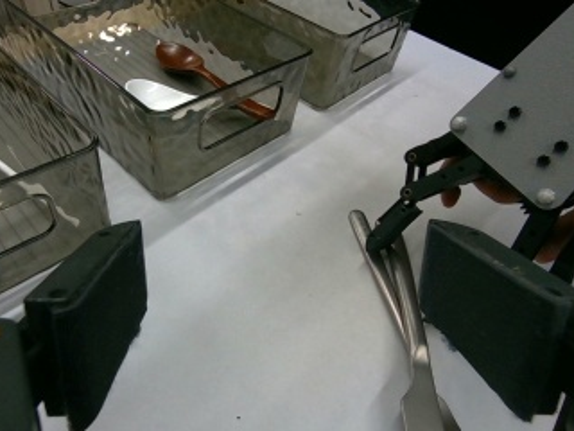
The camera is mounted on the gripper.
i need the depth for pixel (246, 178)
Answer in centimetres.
31.0 centimetres
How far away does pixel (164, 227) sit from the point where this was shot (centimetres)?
26.3 centimetres
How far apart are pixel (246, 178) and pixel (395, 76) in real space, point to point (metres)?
0.262 metres
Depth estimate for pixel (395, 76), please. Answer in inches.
18.5 inches
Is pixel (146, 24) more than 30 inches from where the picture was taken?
no
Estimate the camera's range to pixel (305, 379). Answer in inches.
8.5 inches
